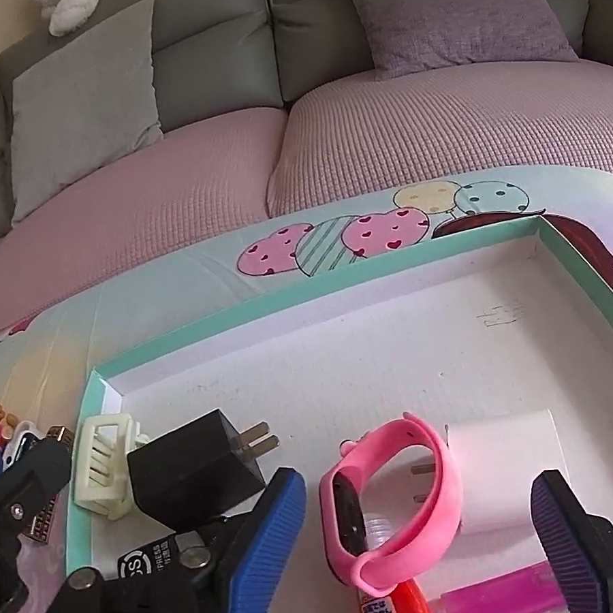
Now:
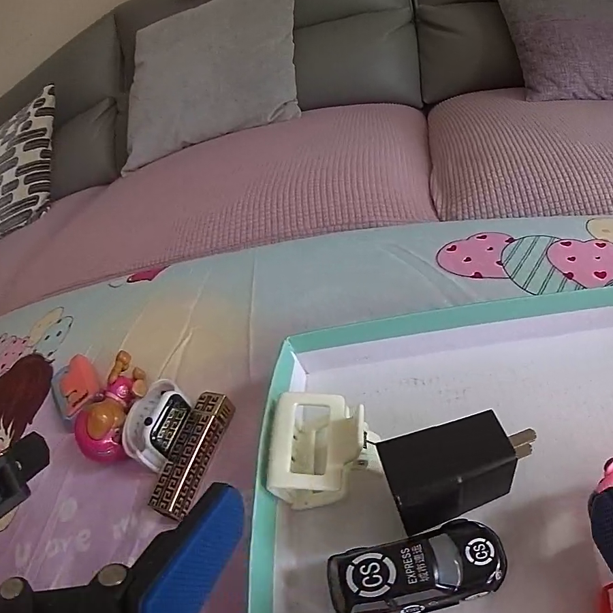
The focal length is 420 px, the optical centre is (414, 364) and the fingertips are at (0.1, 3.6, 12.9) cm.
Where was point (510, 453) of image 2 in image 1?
[224, 450]
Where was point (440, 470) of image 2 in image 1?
[168, 474]
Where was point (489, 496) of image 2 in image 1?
[248, 491]
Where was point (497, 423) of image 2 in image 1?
[225, 422]
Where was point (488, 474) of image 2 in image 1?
[218, 472]
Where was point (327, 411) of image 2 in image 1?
[117, 429]
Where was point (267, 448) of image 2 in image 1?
[75, 468]
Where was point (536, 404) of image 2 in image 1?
[303, 393]
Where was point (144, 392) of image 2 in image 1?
[11, 435]
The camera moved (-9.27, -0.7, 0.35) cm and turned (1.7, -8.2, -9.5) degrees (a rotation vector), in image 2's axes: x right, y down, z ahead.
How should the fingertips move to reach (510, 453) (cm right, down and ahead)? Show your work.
Match in image 1: (224, 450)
Lens distortion: too large to triangulate
Depth ≈ 15.6 cm
Right of the camera ≈ 3.7 cm
Down from the camera ≈ 3.4 cm
From the fingertips = (right, down, depth) - fingertips = (3.7, 3.4, 15.6) - (0.1, 3.6, 12.9) = (3.6, -0.2, 2.7) cm
Between the fingers? no
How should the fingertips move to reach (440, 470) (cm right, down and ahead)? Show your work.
Match in image 1: (168, 474)
Lens distortion: too large to triangulate
Depth ≈ 15.4 cm
Right of the camera = (x - centre x) * depth / focal length = (440 - 414) * 15.4 / 420 = 1.0 cm
Down from the camera = (y - centre y) * depth / focal length = (470 - 364) * 15.4 / 420 = 3.9 cm
From the fingertips = (right, down, depth) - fingertips = (1.0, 3.9, 15.4) - (0.1, 3.6, 12.9) = (0.9, 0.3, 2.5) cm
Between the fingers? no
